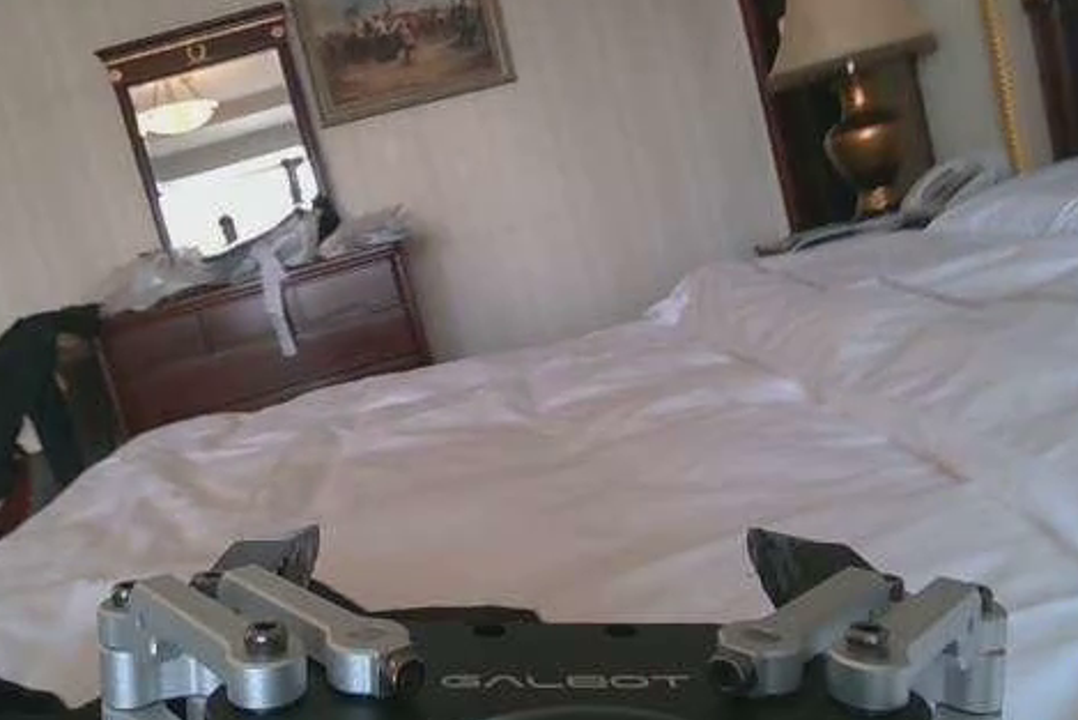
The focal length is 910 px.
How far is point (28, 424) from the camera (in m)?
2.908
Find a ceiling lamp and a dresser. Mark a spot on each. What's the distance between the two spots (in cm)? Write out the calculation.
Ceiling lamp: pixel (175, 111), depth ≈ 352.6 cm
Dresser: pixel (196, 355), depth ≈ 322.1 cm
Gap in the image plane ≈ 96.9 cm
Depth gap = 352.6 - 322.1 = 30.5 cm
Total distance = √(gap in the image plane² + depth gap²) = √(96.9² + 30.5²) = 101.6 cm
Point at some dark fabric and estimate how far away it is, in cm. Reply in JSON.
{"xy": [12, 387], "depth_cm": 286.8}
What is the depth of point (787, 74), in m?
2.428
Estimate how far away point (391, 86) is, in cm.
359.2
